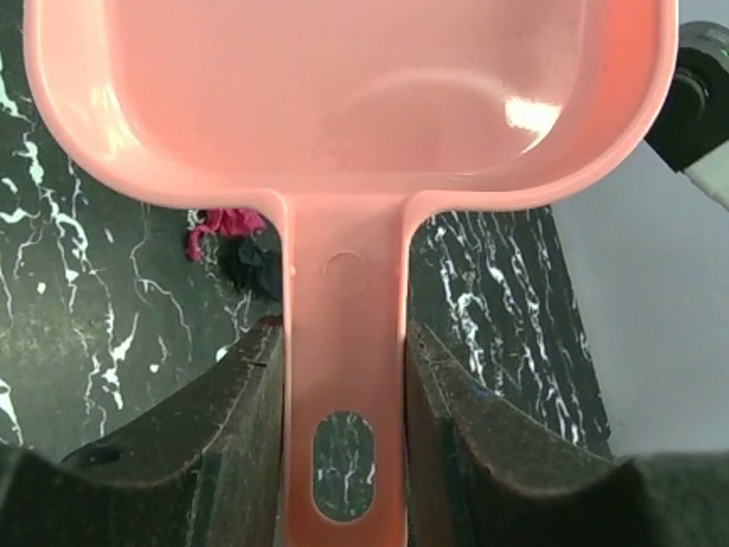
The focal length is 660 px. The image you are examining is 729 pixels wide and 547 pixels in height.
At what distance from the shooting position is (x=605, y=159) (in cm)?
13.5

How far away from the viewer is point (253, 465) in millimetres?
88

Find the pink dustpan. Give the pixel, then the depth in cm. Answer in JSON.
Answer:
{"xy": [349, 14], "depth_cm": 15.7}

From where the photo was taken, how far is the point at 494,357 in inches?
28.85

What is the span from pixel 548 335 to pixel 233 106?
0.72 m

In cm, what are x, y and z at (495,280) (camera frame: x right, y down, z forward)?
(15.3, 0.7, 77.4)

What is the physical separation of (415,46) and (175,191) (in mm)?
67

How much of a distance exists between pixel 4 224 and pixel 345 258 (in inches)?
13.40

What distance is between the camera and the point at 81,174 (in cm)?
44.3

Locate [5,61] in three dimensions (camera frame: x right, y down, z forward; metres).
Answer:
(-0.236, -0.140, 0.423)

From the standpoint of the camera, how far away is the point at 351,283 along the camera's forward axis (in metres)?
0.14

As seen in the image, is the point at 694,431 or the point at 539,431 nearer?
the point at 539,431

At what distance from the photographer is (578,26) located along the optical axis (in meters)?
0.15

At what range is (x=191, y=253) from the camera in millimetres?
487

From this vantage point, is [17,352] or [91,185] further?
[91,185]

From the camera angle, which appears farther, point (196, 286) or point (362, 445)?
point (362, 445)

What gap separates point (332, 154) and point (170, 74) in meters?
0.04

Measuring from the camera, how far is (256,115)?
159mm
